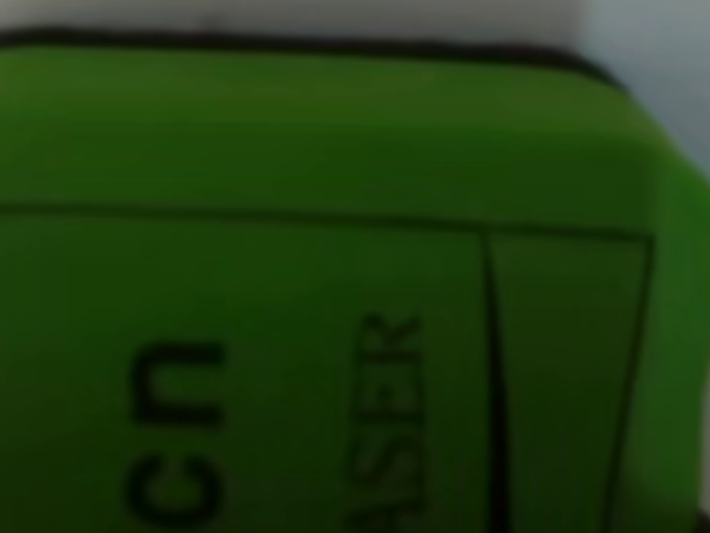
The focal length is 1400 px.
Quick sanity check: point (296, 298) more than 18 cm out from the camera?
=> no
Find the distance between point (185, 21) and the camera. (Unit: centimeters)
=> Somewhere near 10.9 cm.
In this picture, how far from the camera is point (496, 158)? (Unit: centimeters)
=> It's roughly 9.0 cm from the lens.
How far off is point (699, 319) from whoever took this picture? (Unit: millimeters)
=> About 95 mm.
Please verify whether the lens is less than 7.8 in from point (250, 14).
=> yes
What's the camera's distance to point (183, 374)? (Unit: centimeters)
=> That's 9.2 cm.
